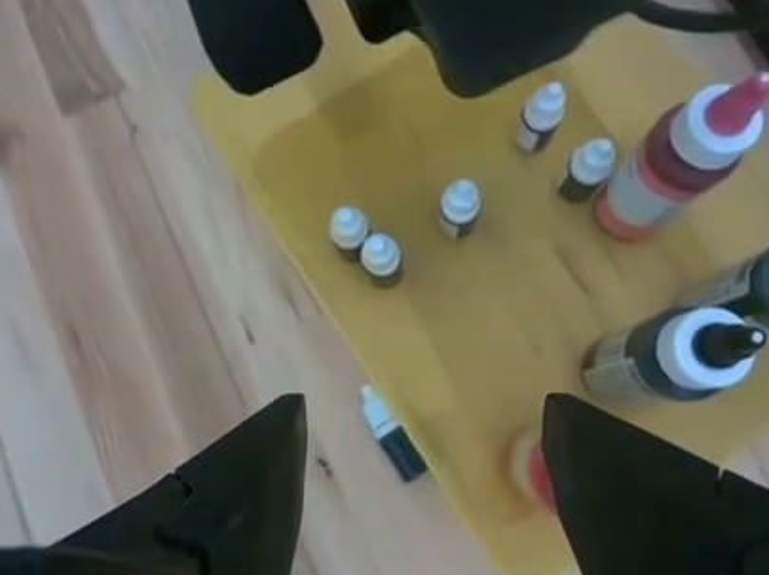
Q1. Along the line the hand is pointing, how far ahead of the fingertips does the white cap near [460, 200] lie (inches)? A rough figure will do. Just the number.
A1. 7

Q2. How far are you from the yellow tray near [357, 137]? Measure from the fingertips. Measure in inches. A rough figure will do. Just the number.
A2. 10

Q3. How should I move, left or right, to get my gripper in line with the white cap near [460, 200]?
A3. right

